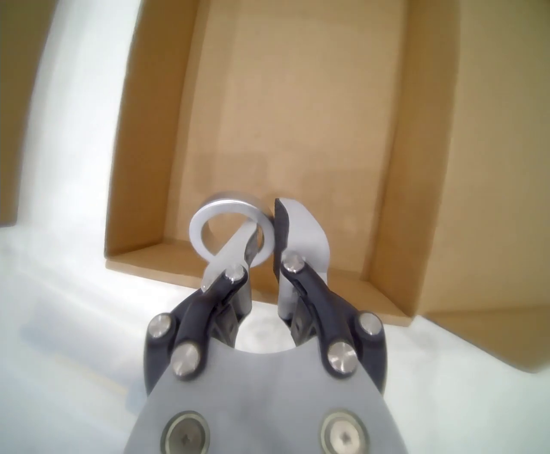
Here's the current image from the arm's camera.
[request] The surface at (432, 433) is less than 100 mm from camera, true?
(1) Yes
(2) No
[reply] (2) No
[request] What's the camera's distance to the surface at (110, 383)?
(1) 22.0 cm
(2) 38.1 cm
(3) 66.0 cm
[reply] (1) 22.0 cm
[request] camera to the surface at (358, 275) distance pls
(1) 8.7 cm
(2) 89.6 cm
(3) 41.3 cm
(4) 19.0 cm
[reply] (4) 19.0 cm
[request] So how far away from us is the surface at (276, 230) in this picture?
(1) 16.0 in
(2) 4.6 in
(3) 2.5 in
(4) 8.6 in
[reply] (2) 4.6 in
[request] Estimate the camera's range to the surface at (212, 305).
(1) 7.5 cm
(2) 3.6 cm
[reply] (1) 7.5 cm
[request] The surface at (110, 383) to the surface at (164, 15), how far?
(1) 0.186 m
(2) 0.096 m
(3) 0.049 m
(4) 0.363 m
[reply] (4) 0.363 m
